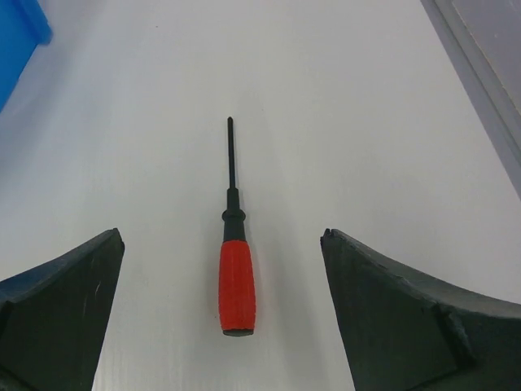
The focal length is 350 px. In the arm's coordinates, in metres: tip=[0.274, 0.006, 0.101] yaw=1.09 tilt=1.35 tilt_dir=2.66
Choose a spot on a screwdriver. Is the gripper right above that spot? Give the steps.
Screwdriver: pixel (237, 281)
Going straight down, the gripper lands at: (224, 276)
Gap right in the picture: about 0.008 m
Gap up in the picture: about -0.003 m
Picture right, in the arm's axes = (cos(yaw), sin(yaw)) = (cos(1.09), sin(1.09)) = (0.462, 0.887)
Picture up, in the arm's axes = (-sin(yaw), cos(yaw)) = (-0.887, 0.462)
Move = gap right * picture right + gap up * picture up = 0.008 * (0.462, 0.887) + (-0.003) * (-0.887, 0.462) = (0.006, 0.006) m
New position = tip + move = (0.274, 0.006) + (0.006, 0.006) = (0.280, 0.012) m
Length of the move = sqrt(0.006^2 + 0.006^2) = 0.008 m
Lined up (within 0.02 m)? 0.008 < 0.02, so yes
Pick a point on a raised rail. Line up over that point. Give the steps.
Raised rail: pixel (509, 138)
Going straight down, the gripper lands at: (224, 276)
Gap right in the picture: about 0.228 m
Gap up in the picture: about 0.114 m
Picture right, in the arm's axes = (cos(yaw), sin(yaw)) = (cos(1.09), sin(1.09)) = (0.462, 0.887)
Picture up, in the arm's axes = (-sin(yaw), cos(yaw)) = (-0.887, 0.462)
Move = gap right * picture right + gap up * picture up = 0.228 * (0.462, 0.887) + 0.114 * (-0.887, 0.462) = (0.004, 0.255) m
New position = tip + move = (0.274, 0.006) + (0.004, 0.255) = (0.278, 0.261) m
Length of the move = sqrt(0.004^2 + 0.255^2) = 0.255 m
Lined up already (within 0.02 m)? 0.255 >= 0.02, so no
